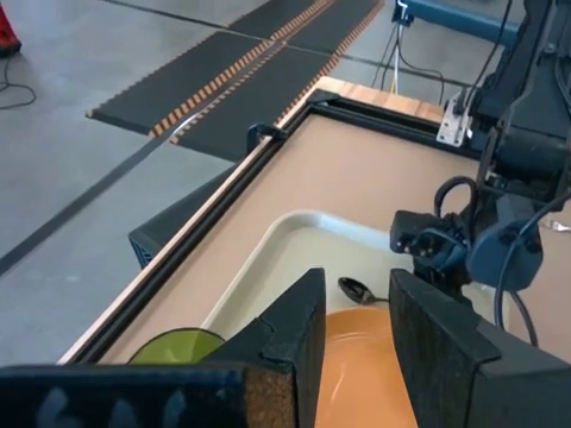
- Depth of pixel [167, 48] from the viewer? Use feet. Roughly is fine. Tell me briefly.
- Depth: 12 ft.
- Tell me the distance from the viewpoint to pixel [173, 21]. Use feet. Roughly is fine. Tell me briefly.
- 13 ft from the camera.
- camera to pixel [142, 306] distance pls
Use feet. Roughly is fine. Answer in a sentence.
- That's 2 ft.
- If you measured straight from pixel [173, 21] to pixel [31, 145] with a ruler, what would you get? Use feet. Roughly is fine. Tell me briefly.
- About 7 ft.
